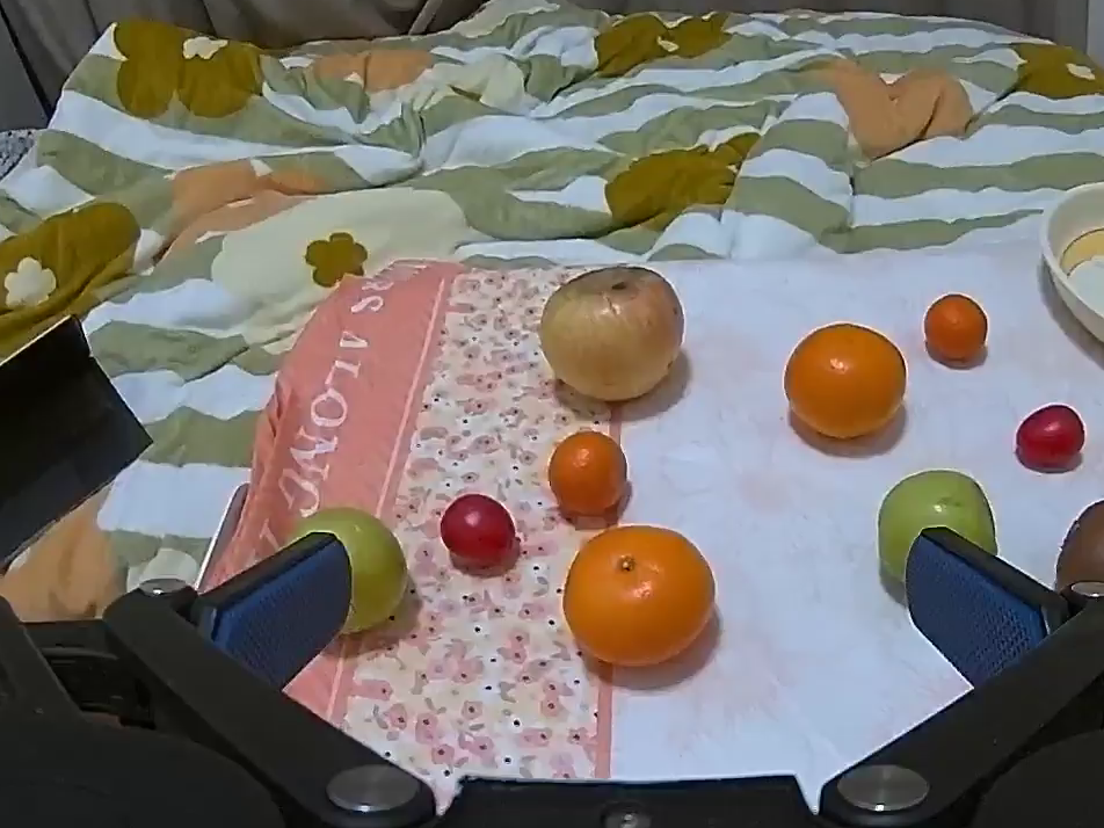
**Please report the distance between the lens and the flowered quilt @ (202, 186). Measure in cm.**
About 99.2 centimeters.

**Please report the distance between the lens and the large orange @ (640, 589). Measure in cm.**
About 31.8 centimeters.

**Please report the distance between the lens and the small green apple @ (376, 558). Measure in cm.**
About 34.0 centimeters.

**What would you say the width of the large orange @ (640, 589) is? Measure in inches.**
About 2.3 inches, judging by the image.

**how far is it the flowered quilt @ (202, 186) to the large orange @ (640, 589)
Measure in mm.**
915 millimeters

